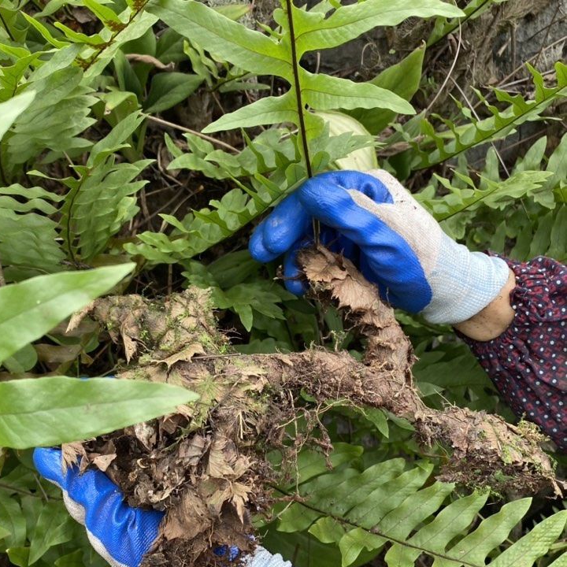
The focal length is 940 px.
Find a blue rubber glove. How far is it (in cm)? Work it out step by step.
Position in the image: (381, 243)
Edge pixels: (279, 203), (499, 290)
Span in the image = √((499 - 279)² + (290 - 203)²) = 237 px
Physical span ≈ 19.6 cm
Distance from the camera = focal length × physical span / span in the image = 940 × 19.6 / 237 = 77.7 cm
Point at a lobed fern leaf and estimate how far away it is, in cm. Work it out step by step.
Position in the image: (102, 193)
Edge pixels: (74, 256), (134, 113)
Span in the image = √((134 - 74)² + (256 - 113)²) = 155 px
Physical span ≈ 12.1 cm
Distance from the camera = focal length × physical span / span in the image = 940 × 12.1 / 155 = 73.4 cm
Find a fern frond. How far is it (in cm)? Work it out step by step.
Position in the image: (482, 127)
Edge pixels: (414, 153), (565, 83)
Span in the image = √((565 - 414)² + (153 - 83)²) = 166 px
Physical span ≈ 15.0 cm
Distance from the camera = focal length × physical span / span in the image = 940 × 15.0 / 166 = 84.9 cm
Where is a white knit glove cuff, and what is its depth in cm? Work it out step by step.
Position in the image: (462, 283)
Edge pixels: (428, 320), (487, 255)
Span in the image = √((487 - 428)² + (320 - 255)²) = 88 px
Physical span ≈ 7.7 cm
Distance from the camera = focal length × physical span / span in the image = 940 × 7.7 / 88 = 82.2 cm
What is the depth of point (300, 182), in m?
0.758
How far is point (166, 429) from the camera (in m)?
0.658
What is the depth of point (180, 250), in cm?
77.5
